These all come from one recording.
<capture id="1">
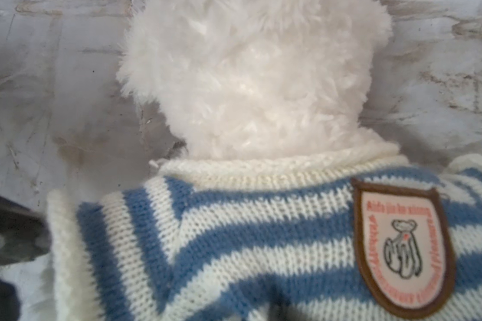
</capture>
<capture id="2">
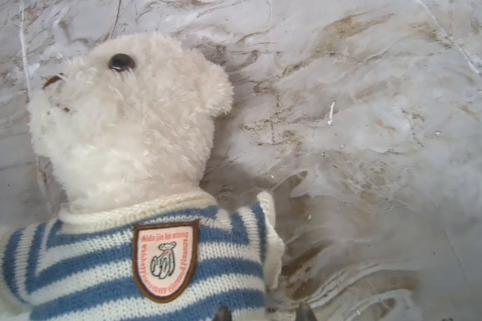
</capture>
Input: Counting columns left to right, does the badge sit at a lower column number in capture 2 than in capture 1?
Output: yes
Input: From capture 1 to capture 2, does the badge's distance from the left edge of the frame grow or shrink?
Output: shrink
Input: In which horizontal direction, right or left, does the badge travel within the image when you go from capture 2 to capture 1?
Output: right
